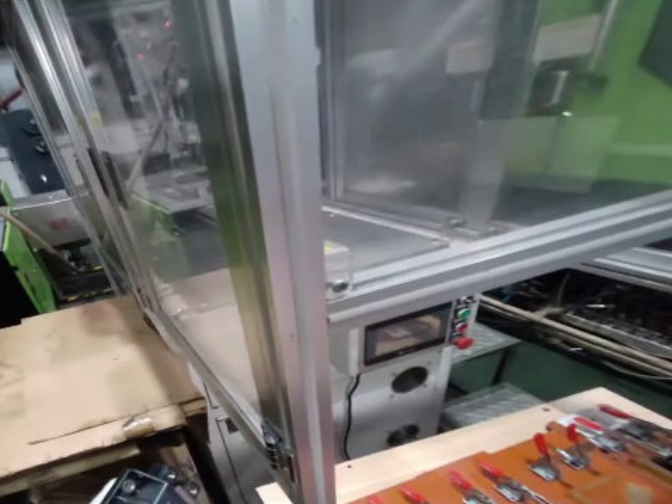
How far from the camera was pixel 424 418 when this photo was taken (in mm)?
1358

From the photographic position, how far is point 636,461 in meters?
0.910

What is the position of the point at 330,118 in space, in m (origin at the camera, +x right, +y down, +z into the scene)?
(-0.038, -0.427, 1.273)

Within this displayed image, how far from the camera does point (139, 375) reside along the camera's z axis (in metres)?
0.660

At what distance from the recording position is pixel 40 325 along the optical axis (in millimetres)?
835

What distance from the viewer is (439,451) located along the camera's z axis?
90.0cm

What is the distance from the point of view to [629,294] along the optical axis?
204.7 cm

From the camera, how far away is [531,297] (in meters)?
2.260

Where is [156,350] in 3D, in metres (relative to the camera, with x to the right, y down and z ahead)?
(-0.320, 0.234, 0.745)

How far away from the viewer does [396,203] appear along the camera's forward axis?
1.308 meters

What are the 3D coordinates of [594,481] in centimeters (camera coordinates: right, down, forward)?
(43.0, 52.7, 84.8)

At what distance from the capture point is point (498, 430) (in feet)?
3.205

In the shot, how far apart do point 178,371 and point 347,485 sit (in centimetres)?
41.4
